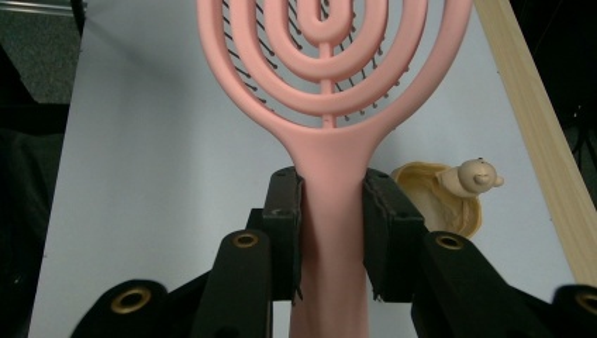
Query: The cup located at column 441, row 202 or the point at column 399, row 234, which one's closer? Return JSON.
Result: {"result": "point at column 399, row 234"}
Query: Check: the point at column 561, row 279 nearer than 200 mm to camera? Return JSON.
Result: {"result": false}
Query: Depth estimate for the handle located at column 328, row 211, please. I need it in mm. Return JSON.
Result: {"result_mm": 84}
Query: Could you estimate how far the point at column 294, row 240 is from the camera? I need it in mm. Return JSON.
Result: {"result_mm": 71}
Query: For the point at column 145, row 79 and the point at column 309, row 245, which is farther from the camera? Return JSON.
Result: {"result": "point at column 145, row 79"}
